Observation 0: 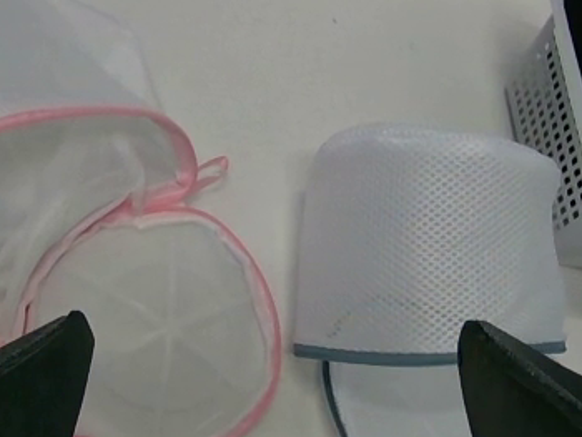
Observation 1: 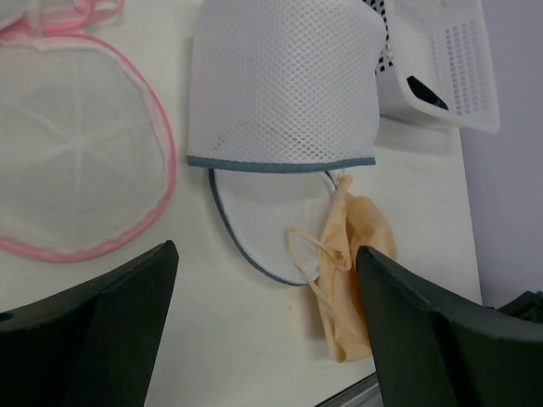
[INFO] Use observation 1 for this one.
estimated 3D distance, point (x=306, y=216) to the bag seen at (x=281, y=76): 18.4 cm.
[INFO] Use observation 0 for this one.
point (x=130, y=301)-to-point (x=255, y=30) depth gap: 14.2 cm.
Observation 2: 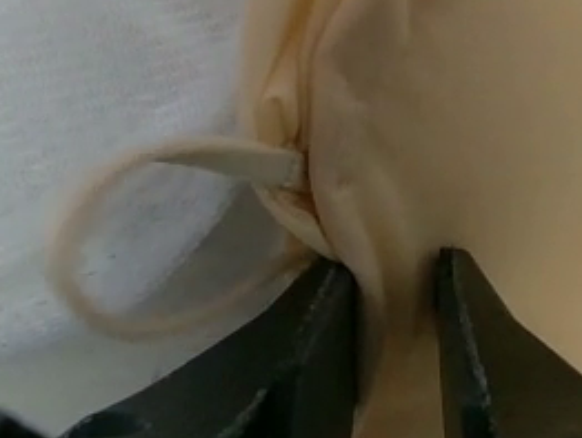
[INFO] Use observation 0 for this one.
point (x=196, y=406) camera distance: 37.8 cm.
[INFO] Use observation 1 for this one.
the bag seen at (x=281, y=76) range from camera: 26.1 cm.
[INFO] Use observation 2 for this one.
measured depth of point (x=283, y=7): 13.8 cm.
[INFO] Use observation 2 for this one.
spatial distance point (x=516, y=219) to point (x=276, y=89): 4.4 cm.
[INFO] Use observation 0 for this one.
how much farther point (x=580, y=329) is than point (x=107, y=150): 18.3 cm.
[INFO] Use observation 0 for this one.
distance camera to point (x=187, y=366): 38.2 cm.
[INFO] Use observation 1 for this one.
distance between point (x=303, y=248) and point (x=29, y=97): 26.4 cm.
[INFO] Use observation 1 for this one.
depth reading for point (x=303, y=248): 37.8 cm.
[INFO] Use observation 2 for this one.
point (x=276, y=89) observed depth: 13.5 cm.
